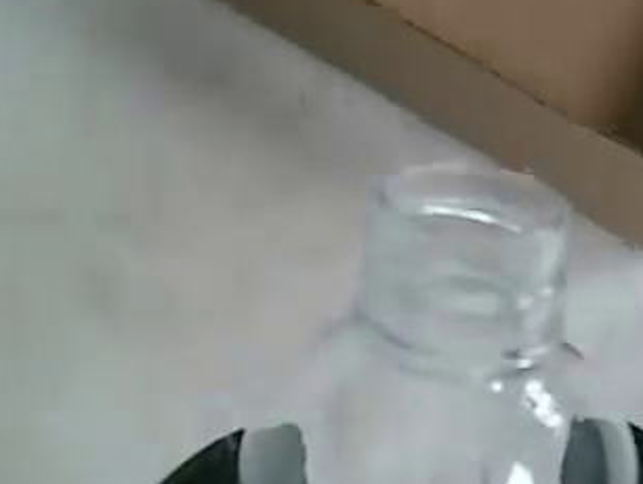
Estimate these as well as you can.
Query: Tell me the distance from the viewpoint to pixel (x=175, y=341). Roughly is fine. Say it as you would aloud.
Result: Two hundred thirty-two millimetres.
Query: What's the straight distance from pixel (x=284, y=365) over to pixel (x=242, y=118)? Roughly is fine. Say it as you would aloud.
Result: Sixty-three millimetres.
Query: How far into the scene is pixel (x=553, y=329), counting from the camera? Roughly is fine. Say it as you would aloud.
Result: Two hundred twenty-eight millimetres.
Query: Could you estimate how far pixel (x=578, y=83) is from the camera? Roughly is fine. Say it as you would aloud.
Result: Two hundred forty millimetres.
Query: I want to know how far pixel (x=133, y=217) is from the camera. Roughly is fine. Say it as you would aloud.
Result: Two hundred forty-one millimetres.
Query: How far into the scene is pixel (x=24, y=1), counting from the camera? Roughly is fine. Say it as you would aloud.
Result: Two hundred fifty-six millimetres.
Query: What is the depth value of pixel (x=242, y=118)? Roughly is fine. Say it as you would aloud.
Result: Two hundred forty-six millimetres.
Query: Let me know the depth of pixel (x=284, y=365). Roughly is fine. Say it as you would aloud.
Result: Two hundred thirty millimetres.
